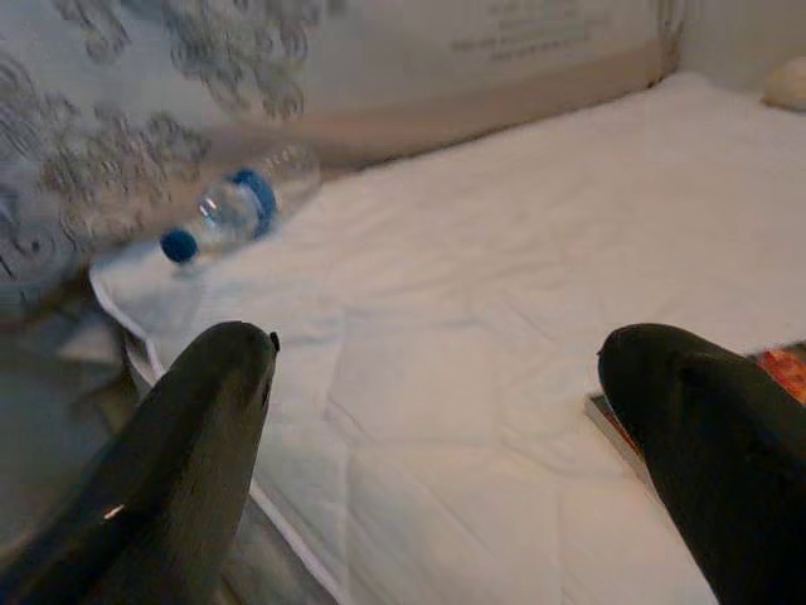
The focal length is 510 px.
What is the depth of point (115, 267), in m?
0.486
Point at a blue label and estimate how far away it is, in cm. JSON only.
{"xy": [244, 177], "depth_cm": 49.1}
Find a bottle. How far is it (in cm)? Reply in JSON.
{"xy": [261, 195], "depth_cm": 49.6}
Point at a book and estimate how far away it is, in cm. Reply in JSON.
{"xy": [782, 362], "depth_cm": 34.6}
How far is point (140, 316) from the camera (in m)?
0.466
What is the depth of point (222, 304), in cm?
44.4
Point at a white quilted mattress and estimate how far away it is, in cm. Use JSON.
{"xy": [443, 296], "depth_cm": 43.7}
